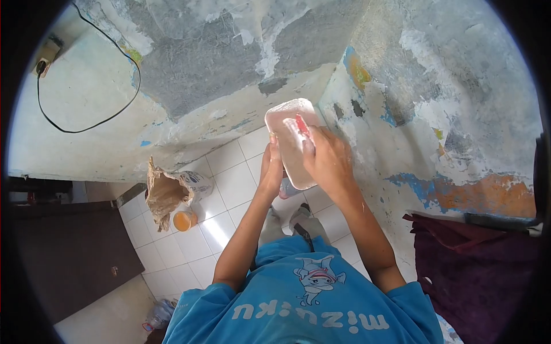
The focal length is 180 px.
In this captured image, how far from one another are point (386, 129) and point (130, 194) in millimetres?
2216

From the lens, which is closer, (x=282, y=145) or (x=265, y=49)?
(x=282, y=145)

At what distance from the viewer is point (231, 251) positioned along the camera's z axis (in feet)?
1.124

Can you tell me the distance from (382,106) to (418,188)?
41.8cm

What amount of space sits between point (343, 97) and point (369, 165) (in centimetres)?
46.3

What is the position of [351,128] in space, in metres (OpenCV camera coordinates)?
(0.472, -0.318, 1.040)

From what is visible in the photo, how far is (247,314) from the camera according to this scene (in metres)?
0.197

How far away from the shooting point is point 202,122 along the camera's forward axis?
0.865 meters

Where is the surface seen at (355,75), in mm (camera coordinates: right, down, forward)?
(393, -522, 730)

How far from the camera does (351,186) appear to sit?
290 mm

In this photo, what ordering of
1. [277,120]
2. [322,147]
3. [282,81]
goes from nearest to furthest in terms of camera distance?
[322,147] → [277,120] → [282,81]

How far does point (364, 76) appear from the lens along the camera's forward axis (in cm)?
66.9

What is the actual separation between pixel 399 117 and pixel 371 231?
0.583 metres

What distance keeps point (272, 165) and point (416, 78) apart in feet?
1.959

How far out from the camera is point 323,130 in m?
0.297

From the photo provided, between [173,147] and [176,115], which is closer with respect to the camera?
[176,115]

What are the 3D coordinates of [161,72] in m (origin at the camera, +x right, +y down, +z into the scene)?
(-0.377, -0.337, 0.397)

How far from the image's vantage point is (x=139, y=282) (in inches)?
45.44

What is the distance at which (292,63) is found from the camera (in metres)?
0.692

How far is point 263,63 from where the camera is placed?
0.618 m

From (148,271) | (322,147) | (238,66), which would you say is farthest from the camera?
(148,271)

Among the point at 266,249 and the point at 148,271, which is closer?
the point at 266,249

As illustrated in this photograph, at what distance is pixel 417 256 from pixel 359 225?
902mm
